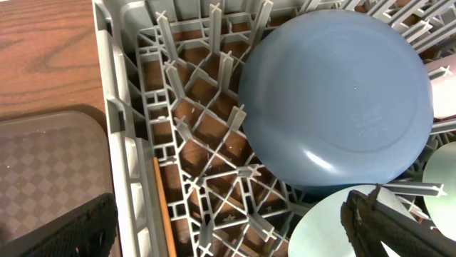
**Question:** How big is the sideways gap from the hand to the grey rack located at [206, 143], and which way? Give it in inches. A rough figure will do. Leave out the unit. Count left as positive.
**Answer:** 1

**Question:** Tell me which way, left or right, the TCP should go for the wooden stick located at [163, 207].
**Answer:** left

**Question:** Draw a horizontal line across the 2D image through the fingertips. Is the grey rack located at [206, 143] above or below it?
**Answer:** above

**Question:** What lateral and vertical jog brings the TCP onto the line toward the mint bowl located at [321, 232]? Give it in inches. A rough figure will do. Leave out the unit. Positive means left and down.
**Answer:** [-3, 3]

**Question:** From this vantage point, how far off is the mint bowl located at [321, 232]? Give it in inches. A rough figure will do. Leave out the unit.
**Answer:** 7

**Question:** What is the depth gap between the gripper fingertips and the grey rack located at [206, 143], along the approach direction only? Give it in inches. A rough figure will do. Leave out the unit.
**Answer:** 7

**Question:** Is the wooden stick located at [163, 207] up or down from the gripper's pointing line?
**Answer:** down

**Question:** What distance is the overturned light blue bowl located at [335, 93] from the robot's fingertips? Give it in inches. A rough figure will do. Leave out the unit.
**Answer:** 6

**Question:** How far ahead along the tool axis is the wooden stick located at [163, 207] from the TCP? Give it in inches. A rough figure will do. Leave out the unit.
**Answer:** 5

